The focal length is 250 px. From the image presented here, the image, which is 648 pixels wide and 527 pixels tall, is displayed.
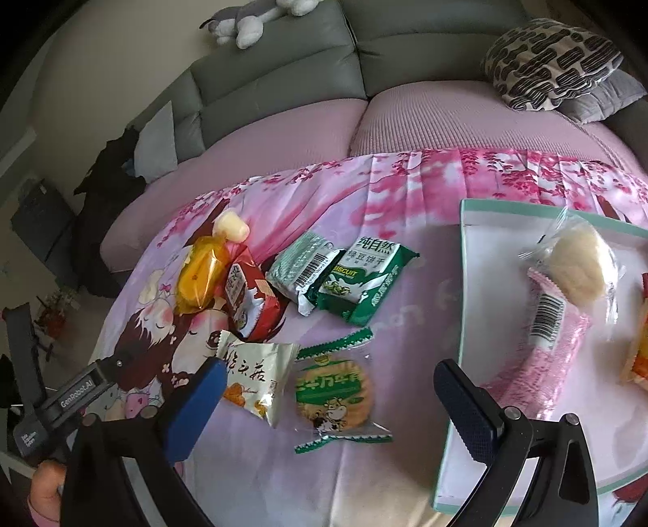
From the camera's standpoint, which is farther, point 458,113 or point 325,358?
point 458,113

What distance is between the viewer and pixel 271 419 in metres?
0.16

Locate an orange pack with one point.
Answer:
(639, 348)

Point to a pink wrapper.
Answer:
(543, 352)

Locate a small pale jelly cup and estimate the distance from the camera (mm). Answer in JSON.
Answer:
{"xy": [230, 226], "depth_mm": 292}

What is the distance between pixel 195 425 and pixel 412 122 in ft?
1.69

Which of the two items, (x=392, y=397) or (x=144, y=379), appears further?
(x=144, y=379)

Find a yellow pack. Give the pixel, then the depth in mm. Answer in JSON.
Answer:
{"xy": [201, 279], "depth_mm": 247}

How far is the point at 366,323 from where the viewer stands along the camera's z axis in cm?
18.7

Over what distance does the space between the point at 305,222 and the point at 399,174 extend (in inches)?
5.27

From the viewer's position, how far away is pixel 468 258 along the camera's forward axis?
185 millimetres

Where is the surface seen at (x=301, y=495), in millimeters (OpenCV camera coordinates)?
(-18, 142, 125)

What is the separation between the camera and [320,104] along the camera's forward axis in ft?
2.27

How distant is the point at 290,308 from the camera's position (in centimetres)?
22.1

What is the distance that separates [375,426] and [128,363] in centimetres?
19.4

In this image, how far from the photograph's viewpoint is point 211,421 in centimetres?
17.8

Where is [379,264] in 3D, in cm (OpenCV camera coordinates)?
(3.8, -1.6, 18.5)

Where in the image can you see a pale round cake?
[579,267]

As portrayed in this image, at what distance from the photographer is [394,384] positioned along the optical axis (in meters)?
0.15

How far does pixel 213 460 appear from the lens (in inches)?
6.12

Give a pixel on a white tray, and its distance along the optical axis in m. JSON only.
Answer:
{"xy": [489, 324], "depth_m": 0.150}

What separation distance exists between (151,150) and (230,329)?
1.31m

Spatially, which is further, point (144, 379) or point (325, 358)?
point (144, 379)
